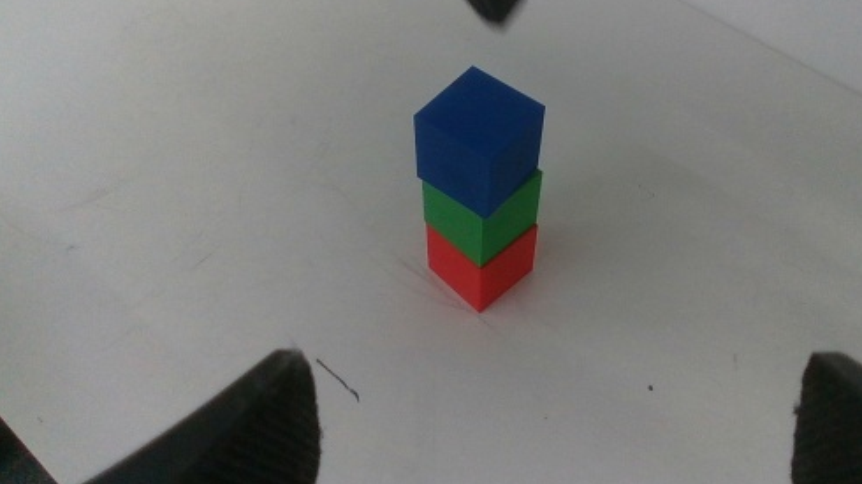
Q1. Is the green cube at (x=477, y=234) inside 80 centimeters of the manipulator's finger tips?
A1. yep

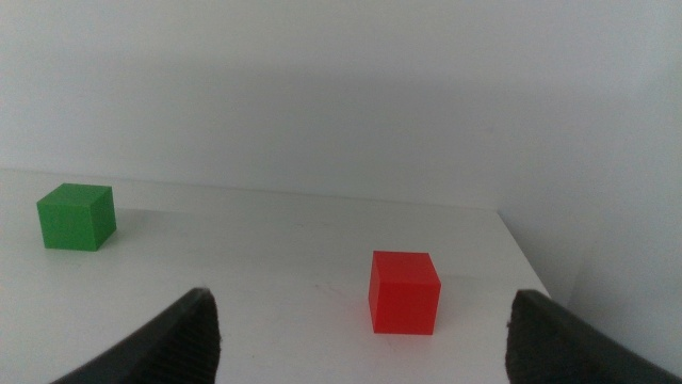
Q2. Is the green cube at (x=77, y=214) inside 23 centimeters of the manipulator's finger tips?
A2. nope

